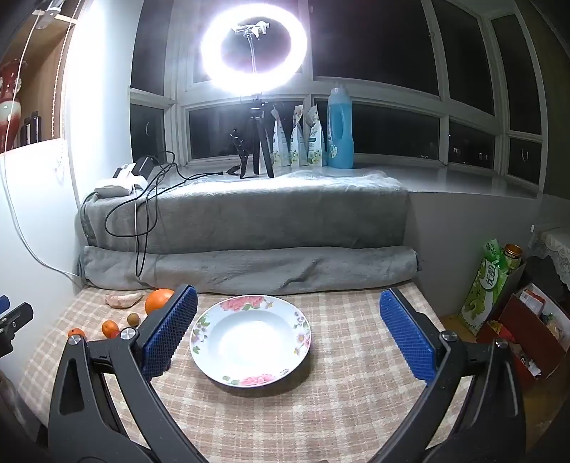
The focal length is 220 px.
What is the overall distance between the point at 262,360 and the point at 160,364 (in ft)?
0.832

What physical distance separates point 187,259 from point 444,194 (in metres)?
0.591

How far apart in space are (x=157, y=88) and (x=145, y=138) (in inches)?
11.85

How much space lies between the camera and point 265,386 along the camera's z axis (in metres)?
0.240

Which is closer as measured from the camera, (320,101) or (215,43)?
(215,43)

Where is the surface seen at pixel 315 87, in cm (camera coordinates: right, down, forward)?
(15.7, -73.3, 94.6)

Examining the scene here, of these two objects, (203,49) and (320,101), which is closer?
(203,49)

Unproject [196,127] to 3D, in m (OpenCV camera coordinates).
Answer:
(-0.497, -0.578, 1.068)

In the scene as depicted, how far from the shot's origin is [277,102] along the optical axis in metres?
1.003

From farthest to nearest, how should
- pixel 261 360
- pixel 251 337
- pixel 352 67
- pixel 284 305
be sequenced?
pixel 352 67
pixel 284 305
pixel 251 337
pixel 261 360

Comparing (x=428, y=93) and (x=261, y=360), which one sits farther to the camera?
(x=428, y=93)

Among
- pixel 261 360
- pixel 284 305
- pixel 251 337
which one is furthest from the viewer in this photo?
pixel 284 305

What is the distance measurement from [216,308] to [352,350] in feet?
0.755

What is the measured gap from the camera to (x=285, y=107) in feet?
3.324

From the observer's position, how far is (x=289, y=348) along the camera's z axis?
11.24 inches

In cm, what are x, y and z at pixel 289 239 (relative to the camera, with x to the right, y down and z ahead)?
(1.0, 1.5, 44.3)

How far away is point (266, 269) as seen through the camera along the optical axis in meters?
0.431

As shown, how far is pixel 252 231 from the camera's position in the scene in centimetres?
43.7

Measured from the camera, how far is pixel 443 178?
601mm

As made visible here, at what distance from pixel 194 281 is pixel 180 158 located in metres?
0.906

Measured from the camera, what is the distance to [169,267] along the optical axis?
414mm

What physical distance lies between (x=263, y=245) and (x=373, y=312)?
9.92 inches

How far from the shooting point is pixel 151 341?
6.3 cm
